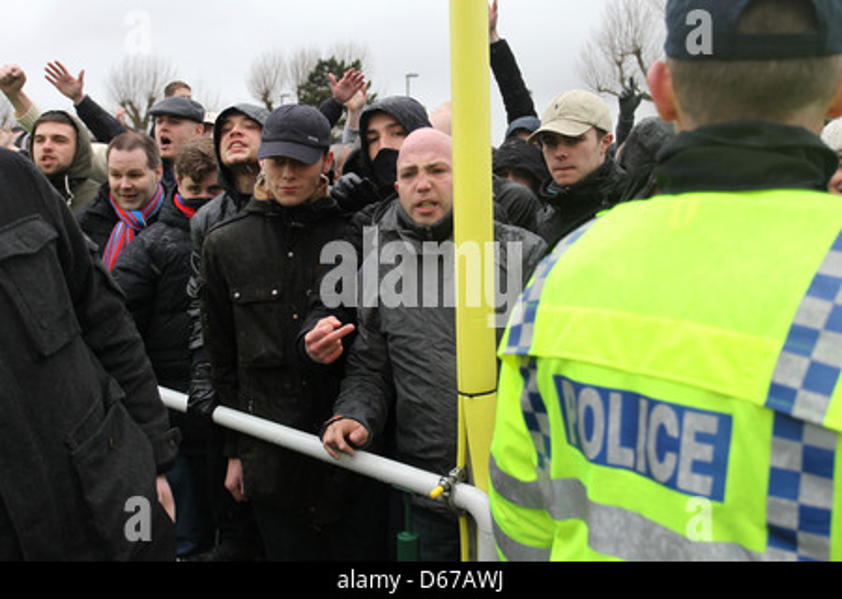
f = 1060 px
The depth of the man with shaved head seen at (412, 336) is 8.5 feet.
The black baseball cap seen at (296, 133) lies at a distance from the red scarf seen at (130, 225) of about 3.3 feet.
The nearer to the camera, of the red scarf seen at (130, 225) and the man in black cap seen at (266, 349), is the man in black cap.
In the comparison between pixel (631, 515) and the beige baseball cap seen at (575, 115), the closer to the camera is pixel (631, 515).
